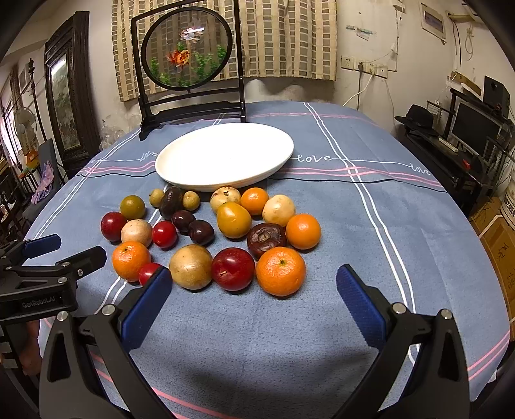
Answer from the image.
The orange mandarin stays put; if you carried the black-framed round goldfish screen there, would you move it right or left across the image?
right
In the image, to move the tan round fruit @ 191,267 to the black-framed round goldfish screen, is the direction down or up?
up
In the image, should the red plum move up or down to reach the black-framed round goldfish screen?
up
Picture-wise, is the black-framed round goldfish screen up or down from the orange mandarin?
up
In camera depth, does carrying the black-framed round goldfish screen to the orange mandarin take it farther from the lens or closer to the lens?
closer
